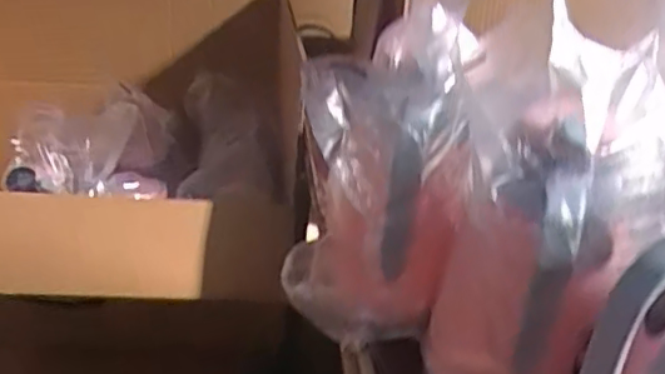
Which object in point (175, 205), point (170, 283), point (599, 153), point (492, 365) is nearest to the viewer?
point (599, 153)

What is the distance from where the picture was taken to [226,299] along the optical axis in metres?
1.177

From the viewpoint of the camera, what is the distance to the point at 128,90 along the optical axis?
1437mm

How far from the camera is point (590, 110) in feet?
1.662

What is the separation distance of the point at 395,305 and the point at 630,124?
0.254 m

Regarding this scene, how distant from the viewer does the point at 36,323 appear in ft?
4.189

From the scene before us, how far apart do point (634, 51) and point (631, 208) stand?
4.72 inches

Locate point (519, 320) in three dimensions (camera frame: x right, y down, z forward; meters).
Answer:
(0.129, 0.093, 0.524)

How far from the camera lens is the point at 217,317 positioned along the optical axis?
3.958 feet

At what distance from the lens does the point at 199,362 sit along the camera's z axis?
50.29 inches

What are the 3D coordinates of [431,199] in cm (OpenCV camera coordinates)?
(7.9, 1.0, 60.0)

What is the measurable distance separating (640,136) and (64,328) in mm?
1035

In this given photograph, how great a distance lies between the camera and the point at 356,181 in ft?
1.938

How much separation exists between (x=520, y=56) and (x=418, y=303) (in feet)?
0.767

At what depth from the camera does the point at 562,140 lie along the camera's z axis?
49.9cm

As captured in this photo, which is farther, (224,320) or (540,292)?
(224,320)

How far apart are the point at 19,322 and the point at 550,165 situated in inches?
41.90

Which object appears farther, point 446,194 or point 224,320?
point 224,320

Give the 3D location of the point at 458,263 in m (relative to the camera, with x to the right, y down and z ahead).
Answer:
(0.100, 0.060, 0.596)

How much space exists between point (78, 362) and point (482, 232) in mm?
978

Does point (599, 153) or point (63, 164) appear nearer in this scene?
point (599, 153)

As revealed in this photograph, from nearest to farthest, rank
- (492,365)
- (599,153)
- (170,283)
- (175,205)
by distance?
1. (599,153)
2. (492,365)
3. (175,205)
4. (170,283)

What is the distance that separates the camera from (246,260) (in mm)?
1227
